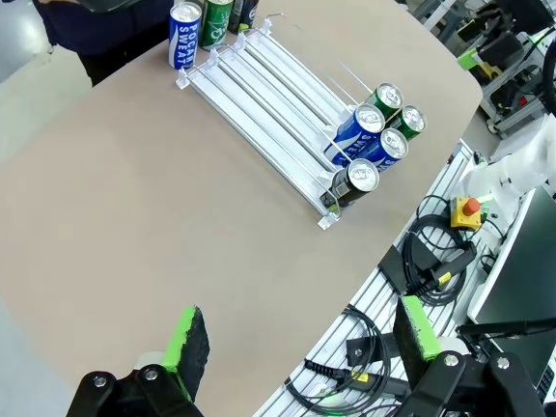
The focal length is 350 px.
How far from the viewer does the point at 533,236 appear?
34.46 inches

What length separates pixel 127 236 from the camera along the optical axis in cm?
50.5

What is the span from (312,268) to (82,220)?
382mm

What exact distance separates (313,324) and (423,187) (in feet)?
1.213

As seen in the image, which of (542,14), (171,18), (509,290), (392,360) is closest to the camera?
(542,14)

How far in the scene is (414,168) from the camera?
2.291ft

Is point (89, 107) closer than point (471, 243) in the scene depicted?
Yes

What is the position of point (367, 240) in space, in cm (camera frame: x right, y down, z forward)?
(16.2, 5.8, 61.9)

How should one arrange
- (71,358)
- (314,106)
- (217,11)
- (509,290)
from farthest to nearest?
(509,290), (314,106), (217,11), (71,358)

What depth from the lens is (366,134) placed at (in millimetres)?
522

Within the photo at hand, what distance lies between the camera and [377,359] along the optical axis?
69.5 cm

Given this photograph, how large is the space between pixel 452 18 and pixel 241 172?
80.59 inches

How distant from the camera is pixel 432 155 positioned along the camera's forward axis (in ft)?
2.380

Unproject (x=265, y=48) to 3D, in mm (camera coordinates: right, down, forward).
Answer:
(-24, -330, 672)

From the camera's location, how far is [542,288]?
829mm

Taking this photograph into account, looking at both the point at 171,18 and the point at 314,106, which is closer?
the point at 171,18

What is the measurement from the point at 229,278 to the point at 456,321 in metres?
0.633

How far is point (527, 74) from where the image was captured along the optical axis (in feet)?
5.889

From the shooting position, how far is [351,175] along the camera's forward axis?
0.499 m

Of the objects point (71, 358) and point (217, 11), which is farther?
point (217, 11)

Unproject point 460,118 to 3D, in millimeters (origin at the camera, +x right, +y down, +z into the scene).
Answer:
(472, -233, 798)

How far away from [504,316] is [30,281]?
3.472ft

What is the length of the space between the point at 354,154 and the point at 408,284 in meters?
0.373
